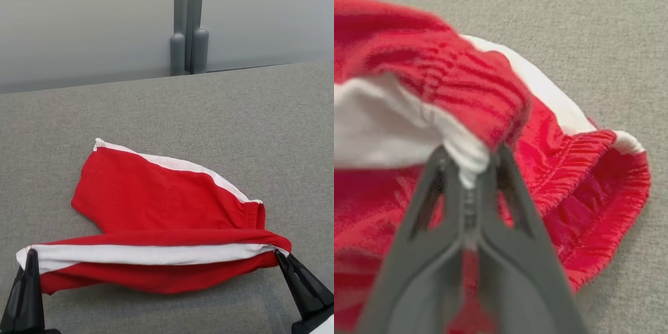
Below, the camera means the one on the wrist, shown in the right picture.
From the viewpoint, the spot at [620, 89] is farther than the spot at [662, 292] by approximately 0.076m.
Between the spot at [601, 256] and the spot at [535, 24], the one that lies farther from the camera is the spot at [535, 24].
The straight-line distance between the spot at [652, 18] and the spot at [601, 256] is 0.187m.
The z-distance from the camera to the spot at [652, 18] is 0.341m.
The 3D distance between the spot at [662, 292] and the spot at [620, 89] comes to 0.116m.
